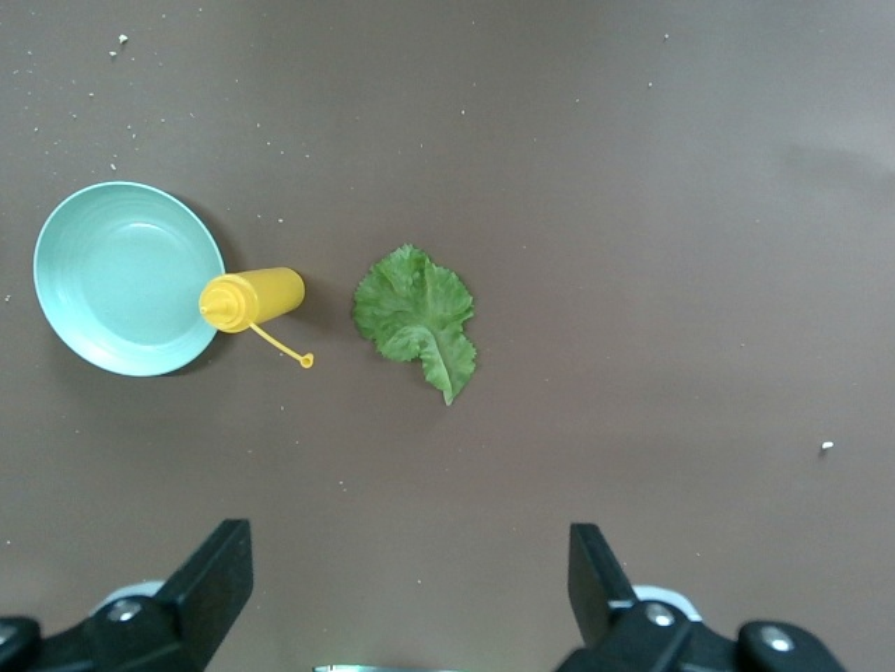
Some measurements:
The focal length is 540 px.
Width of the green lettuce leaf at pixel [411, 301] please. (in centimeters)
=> 14.2 cm
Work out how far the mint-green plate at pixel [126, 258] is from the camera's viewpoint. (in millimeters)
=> 564 mm
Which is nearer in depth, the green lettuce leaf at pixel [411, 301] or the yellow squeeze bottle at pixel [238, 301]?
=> the yellow squeeze bottle
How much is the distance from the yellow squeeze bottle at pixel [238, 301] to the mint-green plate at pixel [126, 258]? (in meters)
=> 0.228 m
